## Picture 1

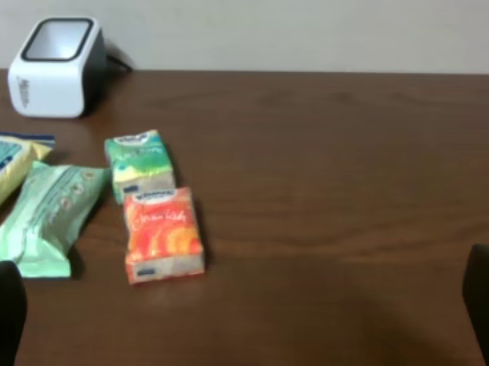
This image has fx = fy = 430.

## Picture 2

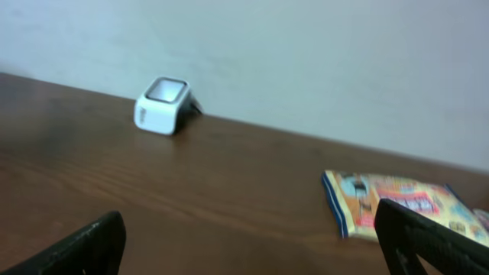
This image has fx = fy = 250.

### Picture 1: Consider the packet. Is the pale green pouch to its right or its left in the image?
left

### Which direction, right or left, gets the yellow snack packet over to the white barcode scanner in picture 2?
left

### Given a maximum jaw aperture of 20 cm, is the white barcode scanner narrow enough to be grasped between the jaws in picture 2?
yes

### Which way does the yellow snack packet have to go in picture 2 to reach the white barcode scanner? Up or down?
up

